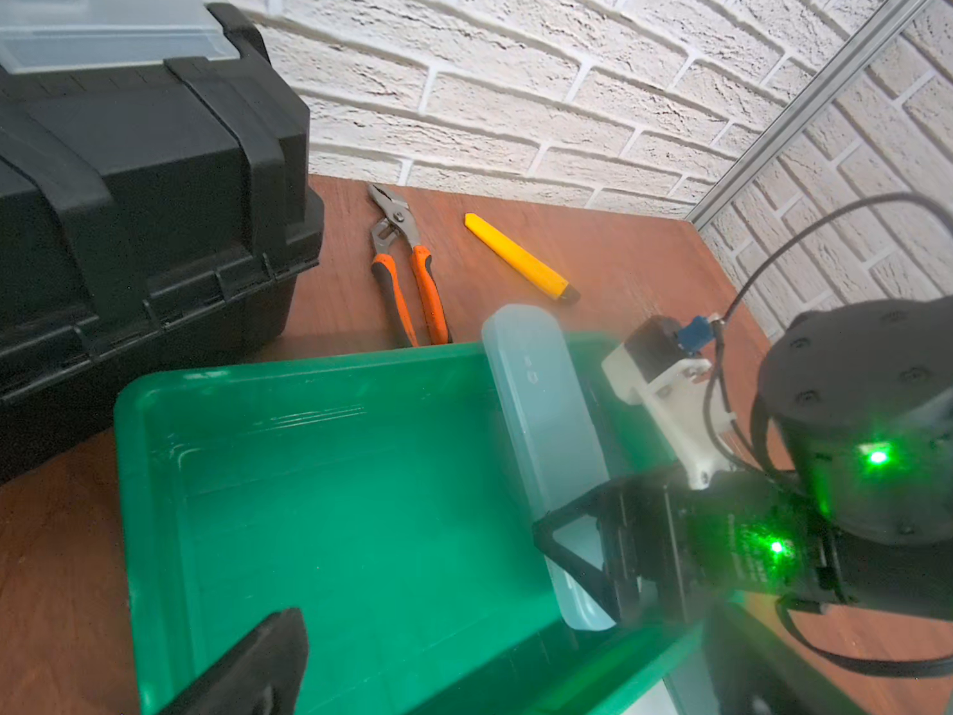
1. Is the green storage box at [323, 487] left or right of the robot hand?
left
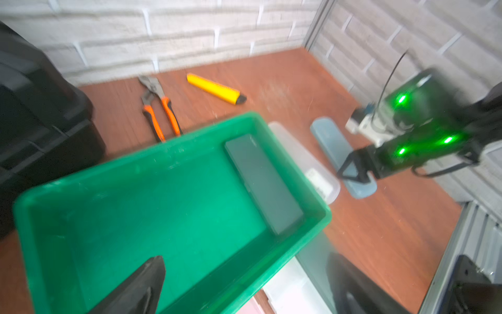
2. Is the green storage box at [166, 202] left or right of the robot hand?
left
